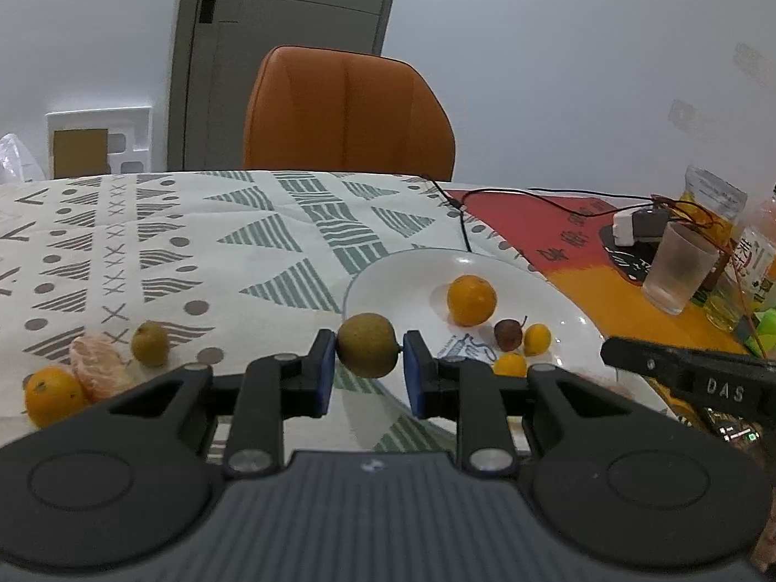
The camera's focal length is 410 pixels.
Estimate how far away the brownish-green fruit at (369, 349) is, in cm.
14.5
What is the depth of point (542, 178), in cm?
104.5
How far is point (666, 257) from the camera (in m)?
0.424
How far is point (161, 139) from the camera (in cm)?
150.1
